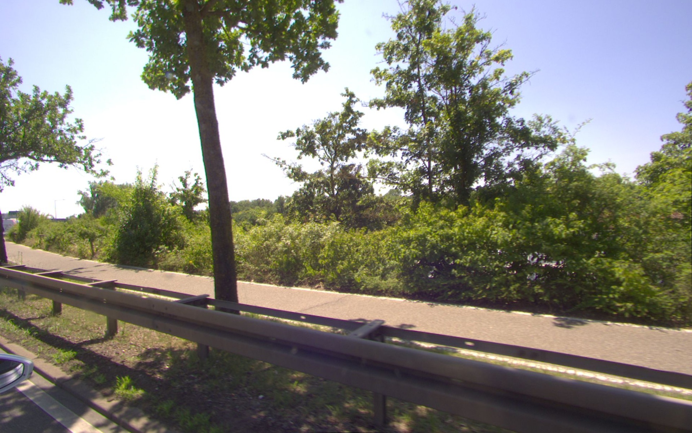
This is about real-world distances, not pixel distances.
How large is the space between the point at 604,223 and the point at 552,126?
1922mm

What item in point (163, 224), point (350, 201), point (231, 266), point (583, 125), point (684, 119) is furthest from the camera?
point (350, 201)

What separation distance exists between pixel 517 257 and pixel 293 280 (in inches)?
180

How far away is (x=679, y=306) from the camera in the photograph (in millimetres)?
4389

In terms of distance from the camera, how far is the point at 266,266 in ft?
27.4

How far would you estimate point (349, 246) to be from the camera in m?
7.76

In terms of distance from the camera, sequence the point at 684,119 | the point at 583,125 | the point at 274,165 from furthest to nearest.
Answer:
1. the point at 274,165
2. the point at 684,119
3. the point at 583,125

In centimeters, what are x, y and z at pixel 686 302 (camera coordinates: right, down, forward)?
(413, 92, 430)

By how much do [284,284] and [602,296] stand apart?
5.67 metres

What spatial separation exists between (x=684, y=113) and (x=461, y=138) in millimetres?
4712

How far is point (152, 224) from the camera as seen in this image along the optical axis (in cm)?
1192

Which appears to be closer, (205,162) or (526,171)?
(205,162)

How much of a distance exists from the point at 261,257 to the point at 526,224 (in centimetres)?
605

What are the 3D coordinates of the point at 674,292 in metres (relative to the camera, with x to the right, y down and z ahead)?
(4.16, 0.84, 4.48)

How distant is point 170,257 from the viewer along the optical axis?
10.8 m

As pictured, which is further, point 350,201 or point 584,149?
point 350,201

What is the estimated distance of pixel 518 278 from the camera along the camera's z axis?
18.5ft

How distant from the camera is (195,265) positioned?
9609 mm

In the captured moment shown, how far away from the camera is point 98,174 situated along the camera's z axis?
439 inches

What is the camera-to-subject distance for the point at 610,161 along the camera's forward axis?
6.18 m

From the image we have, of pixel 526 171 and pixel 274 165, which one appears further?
pixel 274 165

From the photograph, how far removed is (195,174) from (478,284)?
17544 millimetres

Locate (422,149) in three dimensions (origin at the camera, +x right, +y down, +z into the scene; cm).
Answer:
(161, -150, 751)
